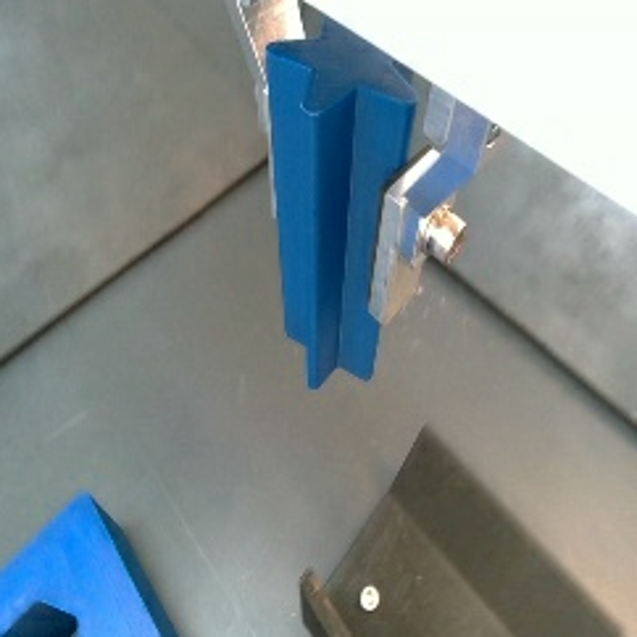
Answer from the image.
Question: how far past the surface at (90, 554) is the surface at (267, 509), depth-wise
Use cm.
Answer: around 6.1 centimeters

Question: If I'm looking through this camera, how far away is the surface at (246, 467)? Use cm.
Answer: around 27.2 centimeters

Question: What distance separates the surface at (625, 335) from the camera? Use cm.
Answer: around 28.4 centimeters

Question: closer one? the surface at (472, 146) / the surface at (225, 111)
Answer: the surface at (472, 146)

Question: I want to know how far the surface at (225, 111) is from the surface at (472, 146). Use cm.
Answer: around 33.0 centimeters

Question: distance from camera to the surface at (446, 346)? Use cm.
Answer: around 31.9 centimeters

